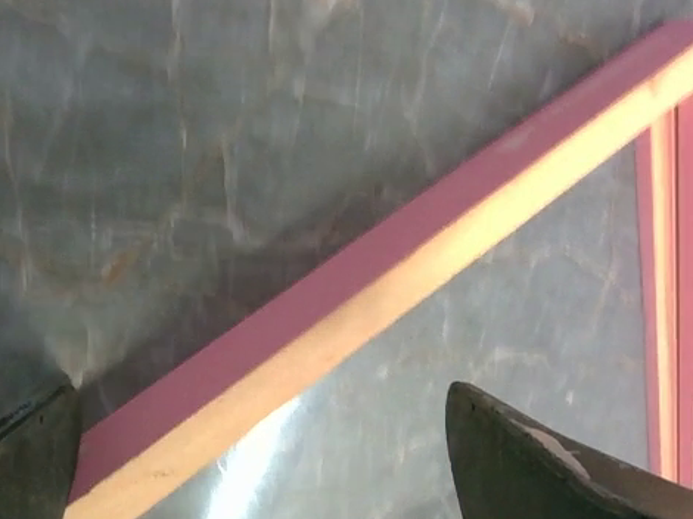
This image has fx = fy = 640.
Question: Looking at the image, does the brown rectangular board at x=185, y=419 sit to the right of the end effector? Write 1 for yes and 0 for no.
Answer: 0

